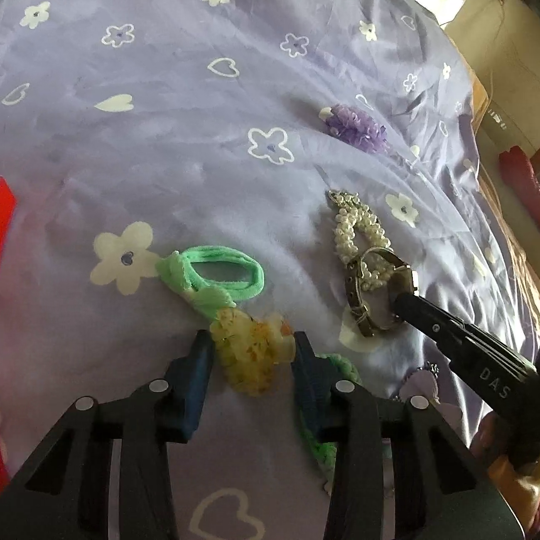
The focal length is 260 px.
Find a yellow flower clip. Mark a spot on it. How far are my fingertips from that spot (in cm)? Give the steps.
Where the fingertips would meet: at (250, 340), depth ≈ 13.1 cm
Yellow flower clip: at (250, 347), depth ≈ 10.9 cm
Forward = object depth - fingertip depth = 10.9 - 13.1 = -2.2 cm
Right of the fingertips ≈ 0.0 cm
Down from the fingertips ≈ -0.2 cm
Total distance = √(forward² + right² + down²) = √((-2.2)² + 0.0² + (-0.2)²) = 2.2 cm
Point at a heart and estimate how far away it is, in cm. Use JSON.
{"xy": [116, 104], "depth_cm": 16.6}
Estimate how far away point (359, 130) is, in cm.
22.9
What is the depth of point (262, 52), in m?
0.26
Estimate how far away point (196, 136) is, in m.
0.17
